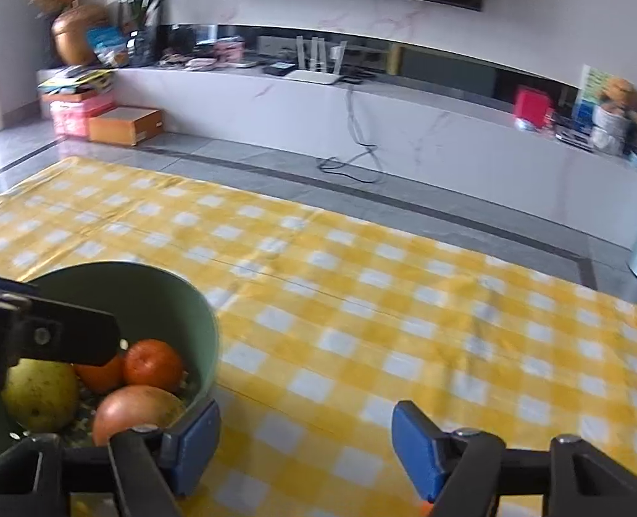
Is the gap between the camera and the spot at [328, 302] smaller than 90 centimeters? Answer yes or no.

yes

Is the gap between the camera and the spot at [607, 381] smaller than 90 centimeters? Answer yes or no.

yes

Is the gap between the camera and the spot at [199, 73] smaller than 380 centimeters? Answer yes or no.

yes

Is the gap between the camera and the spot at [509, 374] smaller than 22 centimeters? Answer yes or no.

no

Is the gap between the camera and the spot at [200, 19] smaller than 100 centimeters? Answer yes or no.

no

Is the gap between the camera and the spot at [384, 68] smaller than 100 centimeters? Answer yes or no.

no

